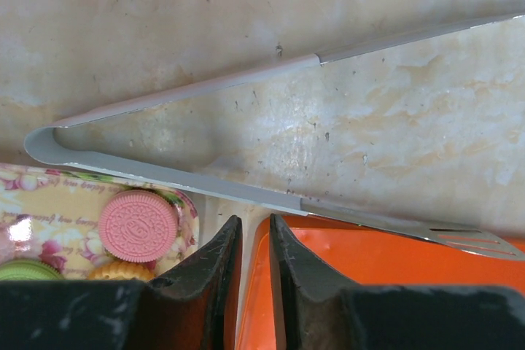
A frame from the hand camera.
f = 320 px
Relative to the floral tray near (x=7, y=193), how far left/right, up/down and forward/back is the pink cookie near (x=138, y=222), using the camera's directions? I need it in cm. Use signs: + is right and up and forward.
(+6.9, -1.7, +1.1)
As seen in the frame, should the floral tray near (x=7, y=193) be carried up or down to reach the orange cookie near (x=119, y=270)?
down
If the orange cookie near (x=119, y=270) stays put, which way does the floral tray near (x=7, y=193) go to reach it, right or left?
right
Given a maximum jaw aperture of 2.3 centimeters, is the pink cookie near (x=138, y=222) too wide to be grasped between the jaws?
Yes
